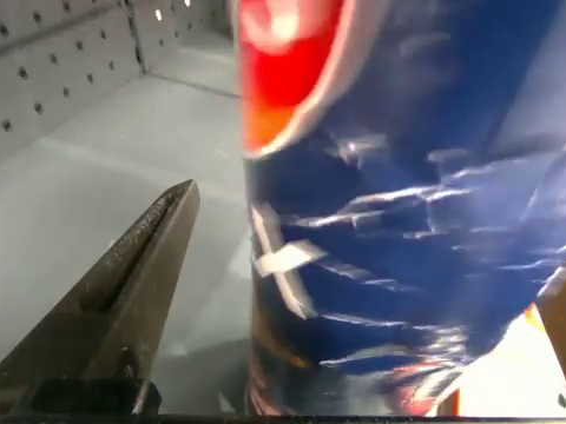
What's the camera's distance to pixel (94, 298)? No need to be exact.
8 centimeters
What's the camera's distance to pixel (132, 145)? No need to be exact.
30 centimeters
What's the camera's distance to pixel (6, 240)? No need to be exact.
23 centimeters
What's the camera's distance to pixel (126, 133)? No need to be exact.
31 centimeters
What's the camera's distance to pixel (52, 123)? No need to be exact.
30 centimeters
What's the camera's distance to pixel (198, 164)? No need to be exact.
29 centimeters
